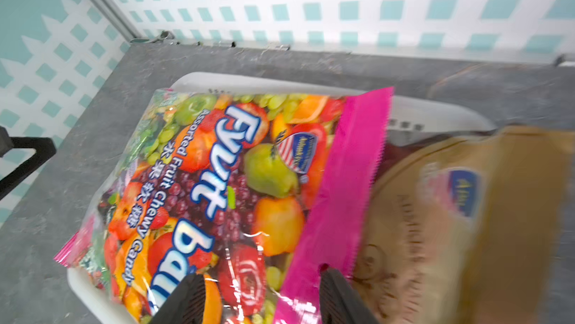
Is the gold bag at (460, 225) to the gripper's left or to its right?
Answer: right
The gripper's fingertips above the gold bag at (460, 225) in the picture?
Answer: no
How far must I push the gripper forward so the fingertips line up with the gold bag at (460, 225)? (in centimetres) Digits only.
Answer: 4
